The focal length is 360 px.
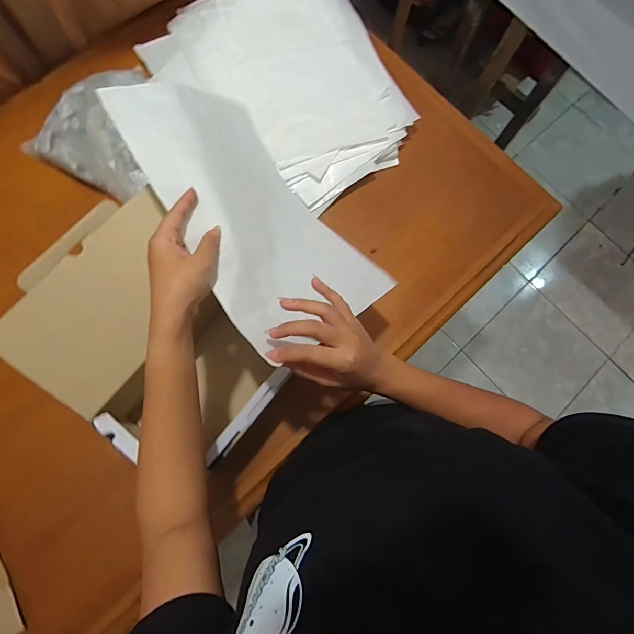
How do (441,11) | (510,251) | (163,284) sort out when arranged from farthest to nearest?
(441,11), (510,251), (163,284)

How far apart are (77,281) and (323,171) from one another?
382mm

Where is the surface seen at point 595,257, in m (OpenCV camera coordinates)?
(1.054, -0.227, 1.378)

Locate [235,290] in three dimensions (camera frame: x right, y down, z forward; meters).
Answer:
(-0.082, -0.027, 0.366)

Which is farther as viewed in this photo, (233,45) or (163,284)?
(233,45)

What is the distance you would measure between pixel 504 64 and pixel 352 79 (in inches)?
36.06

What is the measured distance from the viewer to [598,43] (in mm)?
746

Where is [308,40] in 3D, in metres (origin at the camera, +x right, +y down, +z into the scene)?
(-0.014, -0.482, 0.633)

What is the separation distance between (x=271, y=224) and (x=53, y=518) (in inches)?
19.22

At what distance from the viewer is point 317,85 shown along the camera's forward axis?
0.629m

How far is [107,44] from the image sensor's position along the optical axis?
2.176 feet

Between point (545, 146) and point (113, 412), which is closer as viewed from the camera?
point (113, 412)

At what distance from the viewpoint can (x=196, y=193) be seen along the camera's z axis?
1.249ft

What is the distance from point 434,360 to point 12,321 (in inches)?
45.76

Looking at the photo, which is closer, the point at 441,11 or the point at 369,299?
the point at 369,299

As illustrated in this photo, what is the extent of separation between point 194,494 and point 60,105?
1.998 ft

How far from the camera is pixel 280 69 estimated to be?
2.054 feet

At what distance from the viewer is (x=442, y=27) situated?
4.465 ft

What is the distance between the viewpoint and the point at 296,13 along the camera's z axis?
0.636 m

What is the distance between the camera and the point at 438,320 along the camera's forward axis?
582 mm

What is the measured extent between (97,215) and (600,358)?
1.556 meters

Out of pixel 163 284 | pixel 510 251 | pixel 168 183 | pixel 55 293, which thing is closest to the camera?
pixel 163 284

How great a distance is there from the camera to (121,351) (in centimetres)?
44.7
